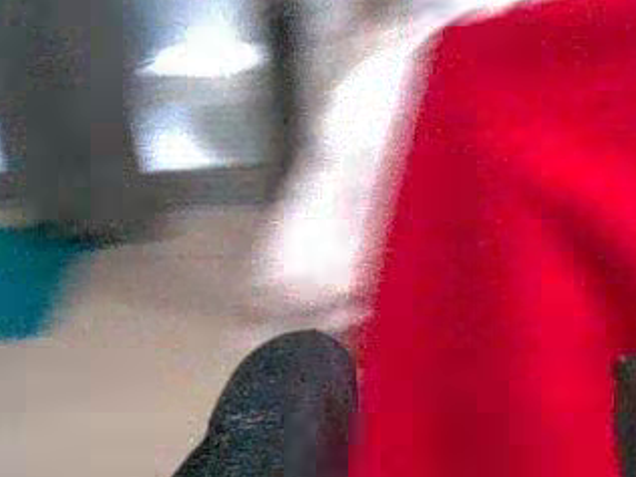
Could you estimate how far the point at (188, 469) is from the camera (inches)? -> 2.7 inches
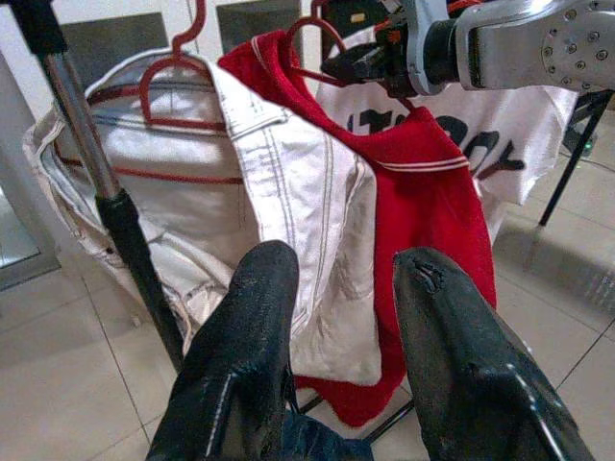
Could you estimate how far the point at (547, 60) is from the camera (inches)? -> 10.3 inches
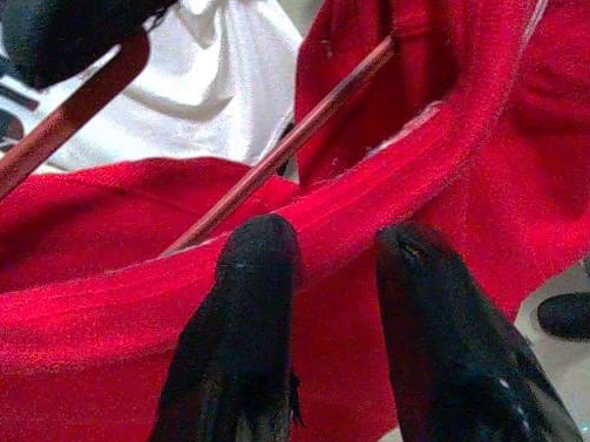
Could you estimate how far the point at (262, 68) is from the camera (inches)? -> 28.2 inches
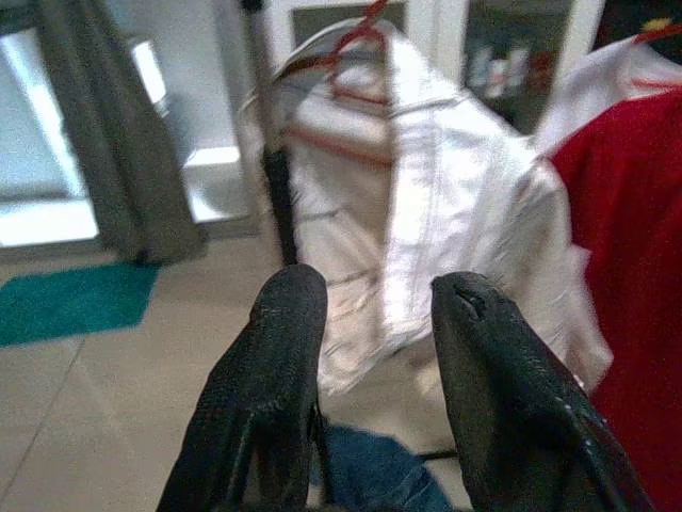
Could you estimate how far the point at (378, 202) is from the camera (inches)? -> 17.8 inches
